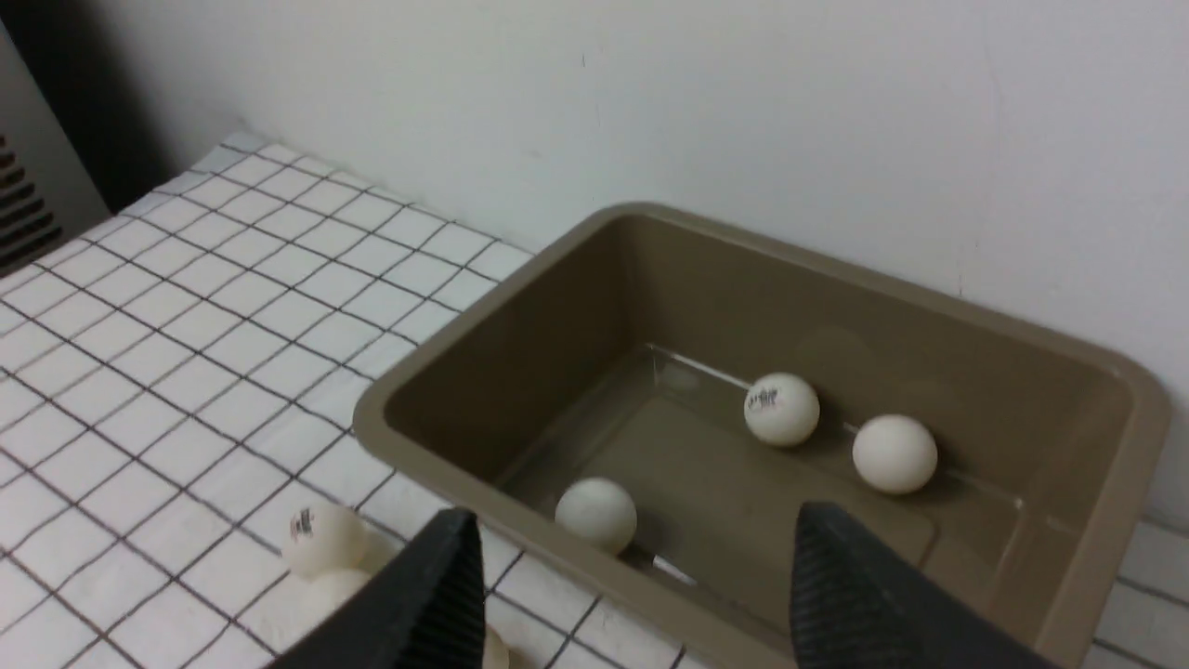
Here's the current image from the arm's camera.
Hey, how wide's the table tennis ball at (782, 410) in millimetres? Answer: roughly 40mm
camera to the table tennis ball at (782, 410) distance pls
I need it in millimetres. Answer: roughly 449mm
